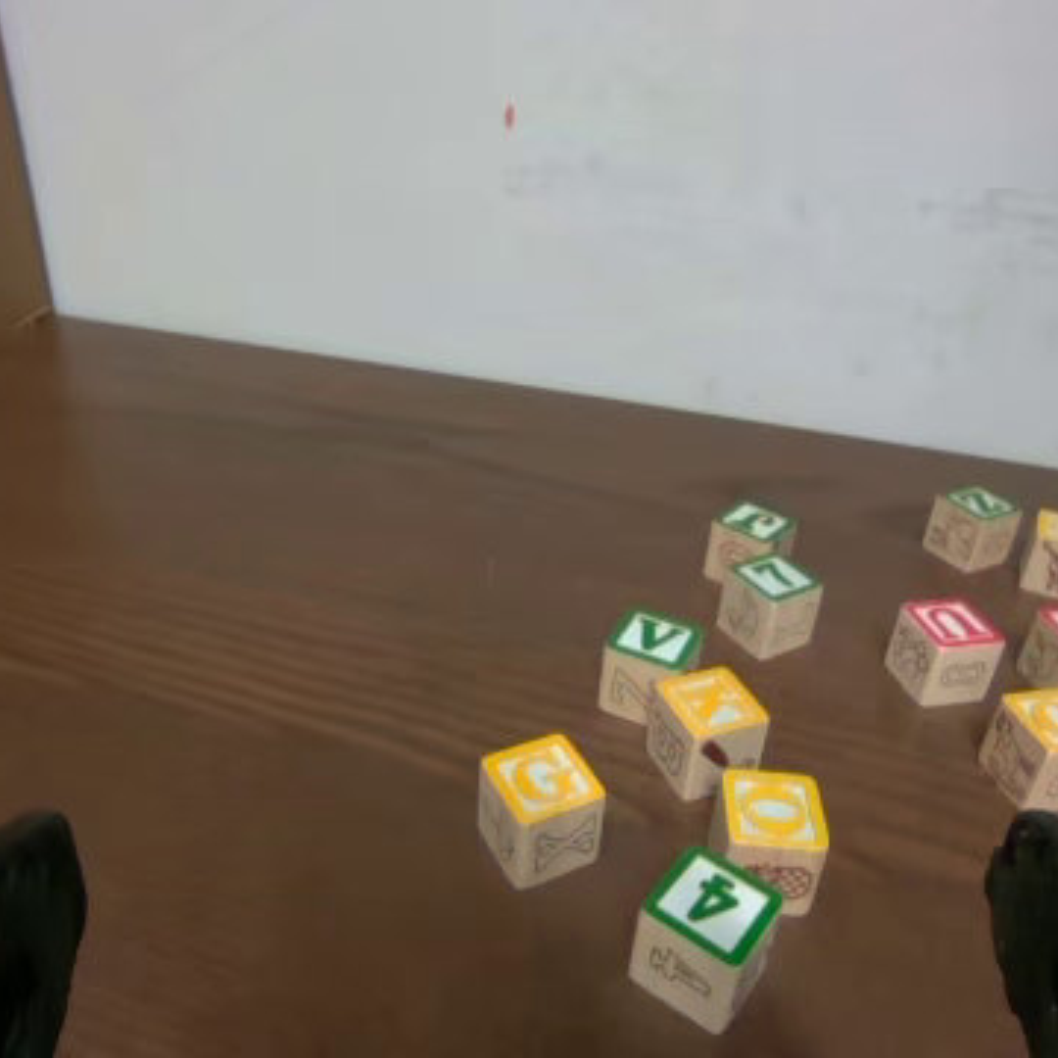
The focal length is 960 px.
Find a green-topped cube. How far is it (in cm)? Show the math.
Pixel: (709, 912)
Edges: (665, 999), (746, 869)
Size in the image = √((746 - 665)² + (999 - 869)²) = 153 px
True size ≈ 4.1 cm
Distance from the camera = focal length · true size / size in the image = 960 · 4.1 / 153 = 25.7 cm
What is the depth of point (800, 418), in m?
0.61
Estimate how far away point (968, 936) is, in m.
0.29
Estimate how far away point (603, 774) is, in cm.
33.8
